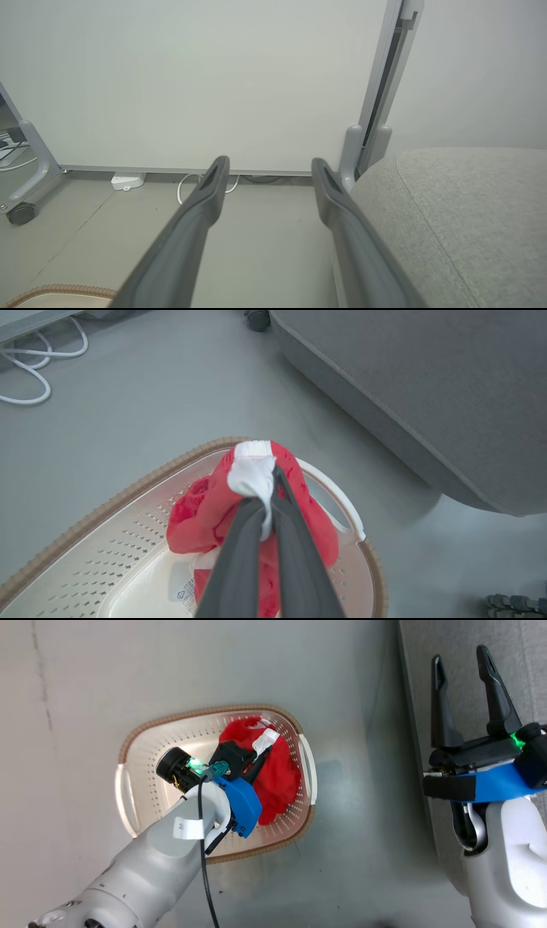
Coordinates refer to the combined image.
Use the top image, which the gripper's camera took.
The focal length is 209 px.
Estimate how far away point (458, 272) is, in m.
0.149
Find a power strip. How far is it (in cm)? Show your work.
Pixel: (126, 180)
Edges: (111, 181), (144, 182)
Size in pixels = √((144 − 111)² + (182 − 181)²) = 33 px
Actual size ≈ 10.3 cm
Depth = focal length × actual size / size in pixels = 209 × 10.3 / 33 = 65.2 cm
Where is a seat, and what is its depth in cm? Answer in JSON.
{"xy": [461, 205], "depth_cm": 18.7}
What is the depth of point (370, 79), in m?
0.489
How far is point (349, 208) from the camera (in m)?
0.075
